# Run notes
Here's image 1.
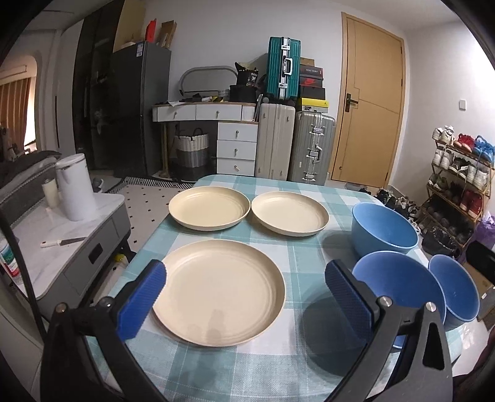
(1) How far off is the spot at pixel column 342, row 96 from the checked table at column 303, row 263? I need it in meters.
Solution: approx. 2.11m
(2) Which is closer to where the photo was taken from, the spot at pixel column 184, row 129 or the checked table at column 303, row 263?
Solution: the checked table at column 303, row 263
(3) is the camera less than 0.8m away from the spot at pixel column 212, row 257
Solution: yes
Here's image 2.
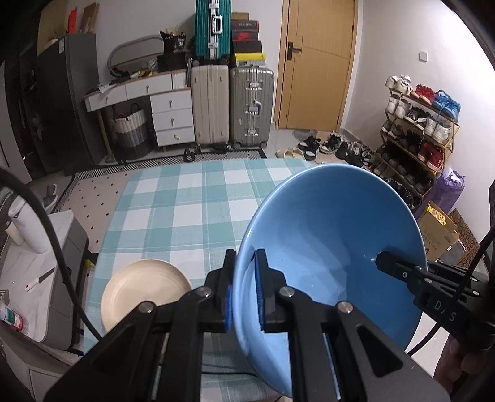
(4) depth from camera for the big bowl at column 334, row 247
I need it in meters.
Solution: approx. 0.17m
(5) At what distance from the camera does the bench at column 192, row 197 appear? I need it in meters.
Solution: approx. 0.54m
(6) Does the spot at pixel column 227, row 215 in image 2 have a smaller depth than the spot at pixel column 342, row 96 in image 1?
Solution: yes
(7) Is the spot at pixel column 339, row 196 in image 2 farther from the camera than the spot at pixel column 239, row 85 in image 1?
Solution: no
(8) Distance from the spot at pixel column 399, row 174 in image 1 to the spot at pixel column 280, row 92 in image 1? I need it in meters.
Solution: approx. 1.88m
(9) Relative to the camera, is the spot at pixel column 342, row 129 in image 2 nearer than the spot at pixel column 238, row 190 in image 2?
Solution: no
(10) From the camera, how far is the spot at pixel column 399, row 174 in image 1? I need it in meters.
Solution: approx. 1.87m
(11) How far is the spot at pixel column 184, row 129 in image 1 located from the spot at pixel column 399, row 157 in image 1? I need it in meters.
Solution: approx. 2.76m
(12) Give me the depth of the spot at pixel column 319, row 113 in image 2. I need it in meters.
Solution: approx. 2.04m
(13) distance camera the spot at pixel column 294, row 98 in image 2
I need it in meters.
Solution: approx. 1.88m
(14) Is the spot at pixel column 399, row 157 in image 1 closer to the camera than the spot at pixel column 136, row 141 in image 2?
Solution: no
